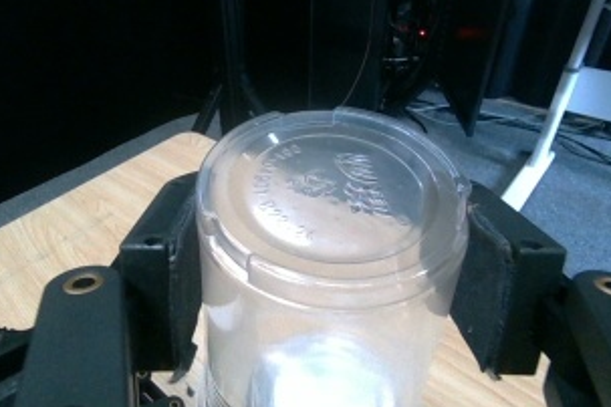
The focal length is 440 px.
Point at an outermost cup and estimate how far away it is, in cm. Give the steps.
Position in the image: (331, 192)
Edge pixels: (202, 267), (458, 267)
Span in pixels = 458 - 202 = 256 px
Actual span ≈ 4.8 cm
Depth = focal length × actual span / span in pixels = 440 × 4.8 / 256 = 8.2 cm
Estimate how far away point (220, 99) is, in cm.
160.3
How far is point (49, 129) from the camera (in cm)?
129.4
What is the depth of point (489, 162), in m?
1.65
